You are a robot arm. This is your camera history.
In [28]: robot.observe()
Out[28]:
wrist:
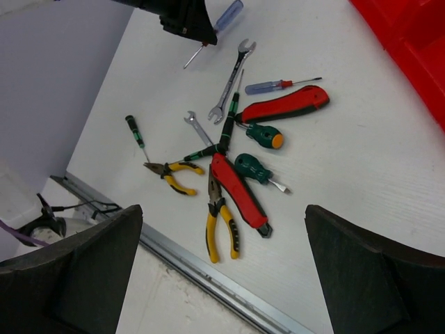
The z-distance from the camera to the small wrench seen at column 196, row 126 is 520mm.
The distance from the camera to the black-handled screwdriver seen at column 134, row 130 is 613mm.
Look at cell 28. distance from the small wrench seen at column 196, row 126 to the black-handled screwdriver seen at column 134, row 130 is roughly 178mm
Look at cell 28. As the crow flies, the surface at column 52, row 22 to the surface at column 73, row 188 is 420mm.
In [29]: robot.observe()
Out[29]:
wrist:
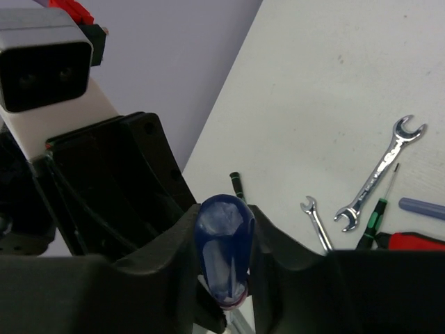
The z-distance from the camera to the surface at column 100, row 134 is 156mm.
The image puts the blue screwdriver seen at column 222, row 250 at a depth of 113mm.
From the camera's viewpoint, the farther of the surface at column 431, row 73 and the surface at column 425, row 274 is the surface at column 431, row 73.
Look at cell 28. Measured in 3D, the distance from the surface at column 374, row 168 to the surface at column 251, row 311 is 255mm.
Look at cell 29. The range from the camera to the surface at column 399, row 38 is 379mm.
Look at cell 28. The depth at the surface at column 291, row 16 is 470mm.
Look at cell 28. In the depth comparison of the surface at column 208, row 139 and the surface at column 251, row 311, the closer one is the surface at column 251, row 311.
